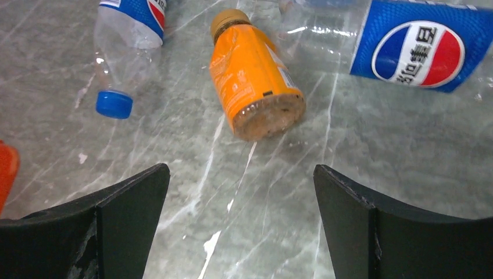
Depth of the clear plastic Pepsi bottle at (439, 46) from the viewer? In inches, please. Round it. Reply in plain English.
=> Depth: 6 inches.
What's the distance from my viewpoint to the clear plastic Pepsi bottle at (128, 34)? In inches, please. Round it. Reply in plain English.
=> It's roughly 10 inches from the lens.
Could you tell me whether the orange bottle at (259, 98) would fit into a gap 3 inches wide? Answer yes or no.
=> Yes
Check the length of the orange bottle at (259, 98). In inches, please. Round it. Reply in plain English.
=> 5 inches end to end.
